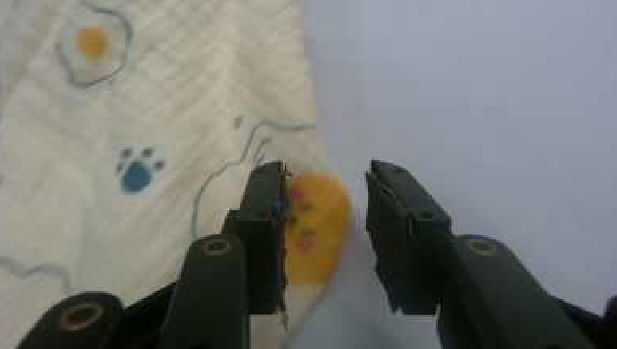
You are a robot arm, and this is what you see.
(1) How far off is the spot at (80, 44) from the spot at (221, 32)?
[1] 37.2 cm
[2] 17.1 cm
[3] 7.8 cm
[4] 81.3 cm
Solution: [3]
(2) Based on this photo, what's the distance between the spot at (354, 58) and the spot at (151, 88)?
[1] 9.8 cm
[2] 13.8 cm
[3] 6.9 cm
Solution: [1]
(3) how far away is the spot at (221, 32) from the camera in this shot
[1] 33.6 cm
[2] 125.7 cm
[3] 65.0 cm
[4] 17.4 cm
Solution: [4]
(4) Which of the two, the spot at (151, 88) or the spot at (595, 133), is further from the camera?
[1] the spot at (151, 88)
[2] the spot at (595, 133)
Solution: [1]
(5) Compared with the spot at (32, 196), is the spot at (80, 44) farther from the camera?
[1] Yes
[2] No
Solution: [1]
